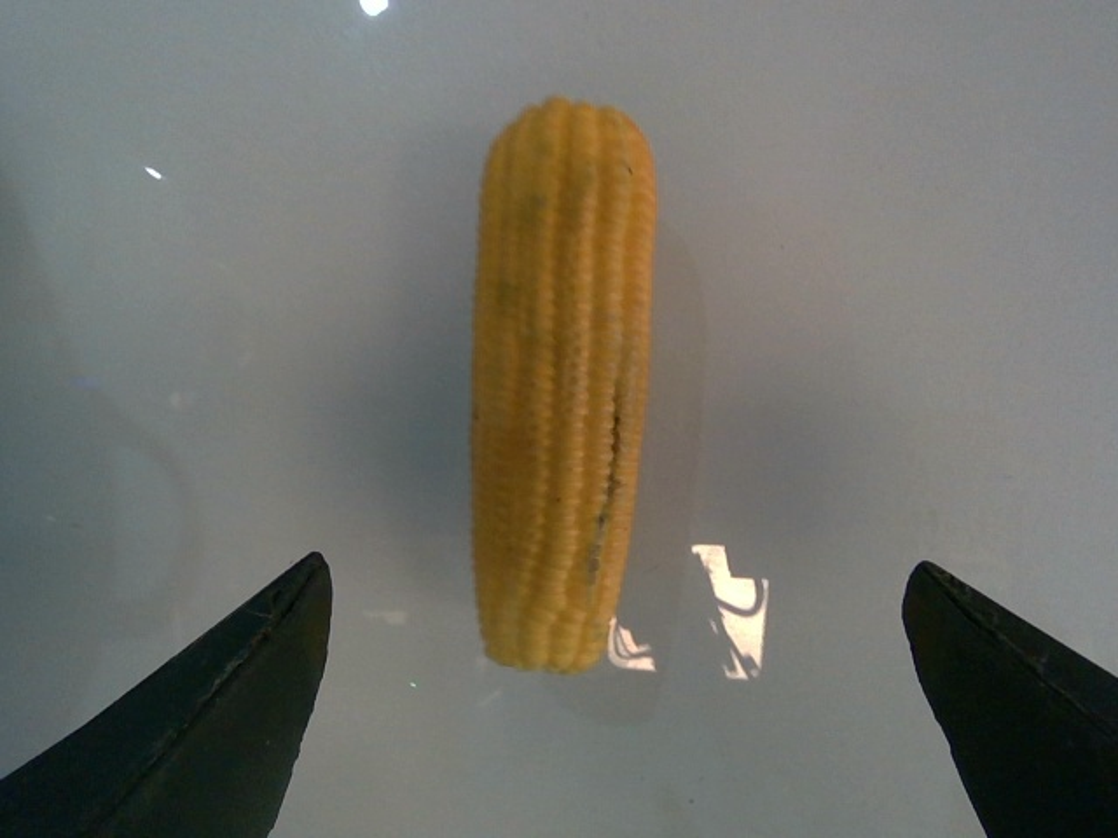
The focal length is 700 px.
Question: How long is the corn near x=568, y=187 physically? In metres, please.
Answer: 0.148 metres

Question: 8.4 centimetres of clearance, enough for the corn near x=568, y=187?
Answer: yes

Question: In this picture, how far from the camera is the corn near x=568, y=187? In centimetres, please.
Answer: 17.3 centimetres

